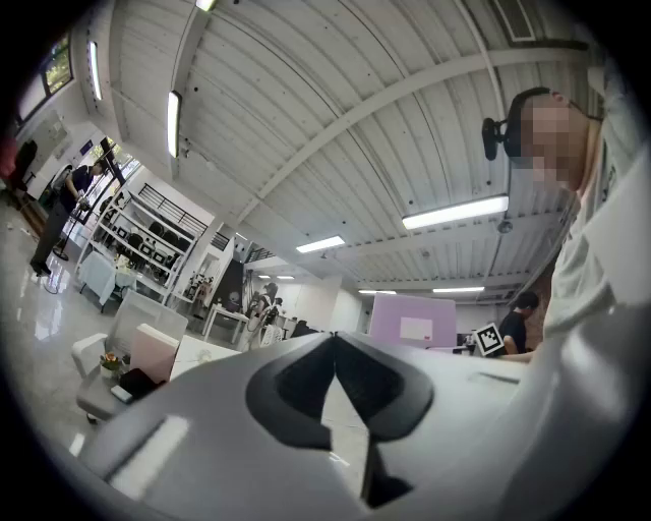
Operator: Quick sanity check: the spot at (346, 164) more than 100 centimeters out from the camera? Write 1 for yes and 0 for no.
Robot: 1
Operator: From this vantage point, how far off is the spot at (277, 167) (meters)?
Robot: It's about 1.970 meters away.
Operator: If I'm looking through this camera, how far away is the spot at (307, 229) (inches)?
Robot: Depth: 127.2 inches.
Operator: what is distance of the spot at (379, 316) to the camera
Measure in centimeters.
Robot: About 41.8 centimeters from the camera.
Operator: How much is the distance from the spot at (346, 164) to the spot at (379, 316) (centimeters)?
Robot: The distance is about 182.8 centimeters.
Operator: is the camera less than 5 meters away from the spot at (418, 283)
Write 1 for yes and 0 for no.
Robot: 1
